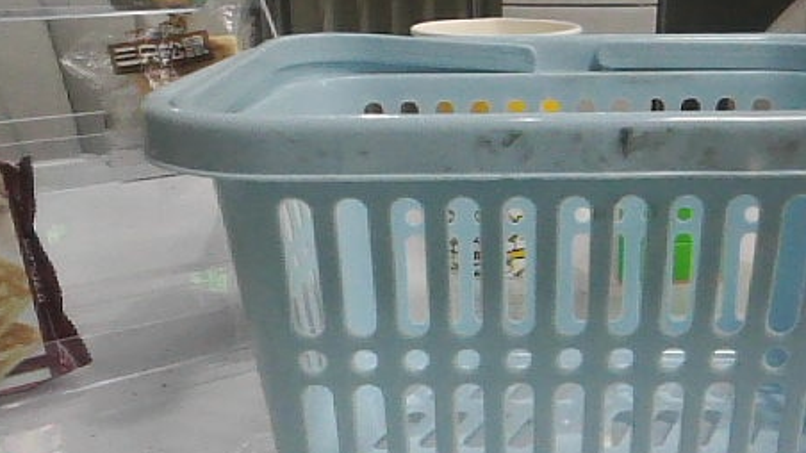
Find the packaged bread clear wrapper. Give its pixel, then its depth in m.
(109, 61), 0.546 m
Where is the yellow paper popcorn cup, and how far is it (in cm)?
(453, 29), 66.8 cm
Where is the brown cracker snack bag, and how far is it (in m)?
(11, 330), 0.473 m
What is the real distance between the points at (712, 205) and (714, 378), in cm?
6.8
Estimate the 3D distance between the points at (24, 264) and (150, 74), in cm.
15.6
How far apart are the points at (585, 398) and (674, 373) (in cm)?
3.5
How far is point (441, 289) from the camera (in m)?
0.313
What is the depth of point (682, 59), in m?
0.472
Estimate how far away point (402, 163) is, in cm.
27.1
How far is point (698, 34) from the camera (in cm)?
47.0
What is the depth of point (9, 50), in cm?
153.7
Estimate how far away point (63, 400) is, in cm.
48.6
